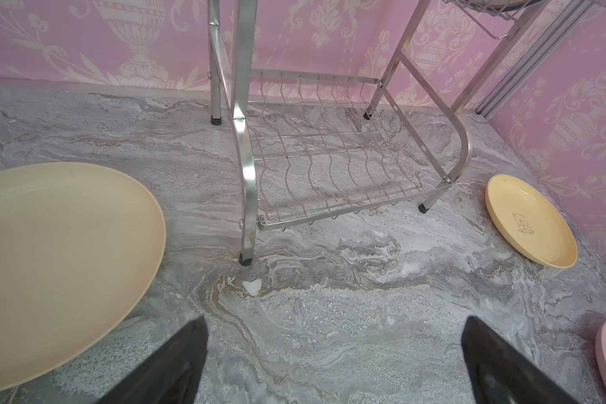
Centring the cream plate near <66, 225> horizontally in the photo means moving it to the right.
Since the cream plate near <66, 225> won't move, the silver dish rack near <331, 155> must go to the left in the image to meet it.
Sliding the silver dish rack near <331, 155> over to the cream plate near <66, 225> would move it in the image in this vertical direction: down.
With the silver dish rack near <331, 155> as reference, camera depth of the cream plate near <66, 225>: closer.
